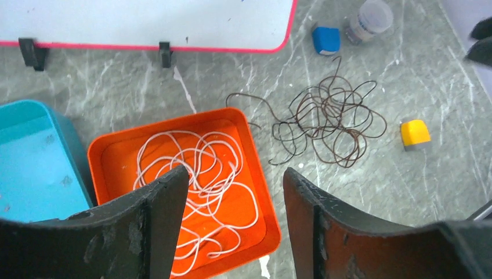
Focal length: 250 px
Which of the small blue block at x=325, y=39 and the orange tray at x=267, y=215 is the closer one to the gripper's fingertips? -> The orange tray
Relative to the small blue block at x=325, y=39, which way is the teal tray at x=29, y=163 in the photo: right or left? -> Left
Say the robot moves its gripper 6.3 inches forward in the direction it's pointing. Would the fingertips end up short of where they'd be level with the teal tray at x=29, y=163? -> No
With the teal tray at x=29, y=163 as the reference, is the small blue block at x=325, y=39 down or up on screen? -> Up
